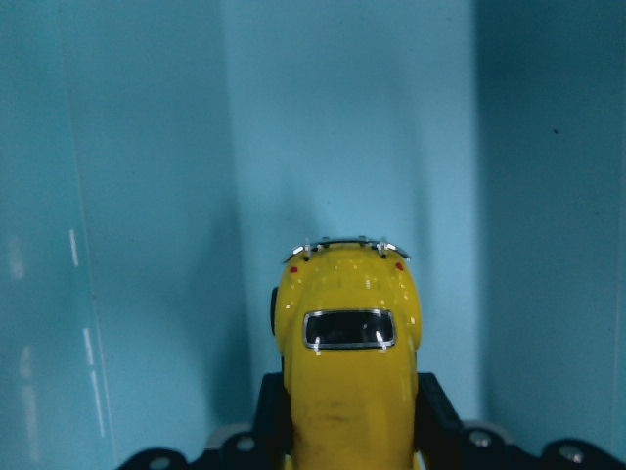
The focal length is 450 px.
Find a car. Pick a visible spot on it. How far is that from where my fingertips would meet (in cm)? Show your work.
Where the fingertips would meet: at (349, 402), depth ~ 16.0 cm
Car: at (346, 313), depth ~ 13.0 cm
Forward = object depth - fingertip depth = 13.0 - 16.0 = -3.0 cm
Right of the fingertips ~ -0.3 cm
Down from the fingertips ~ -3.6 cm
Total distance = sqrt(forward**2 + right**2 + down**2) = sqrt((-3.0)**2 + (-0.3)**2 + (-3.6)**2) = 4.7 cm
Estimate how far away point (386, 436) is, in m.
0.124
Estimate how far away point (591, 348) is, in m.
0.191
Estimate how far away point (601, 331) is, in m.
0.190
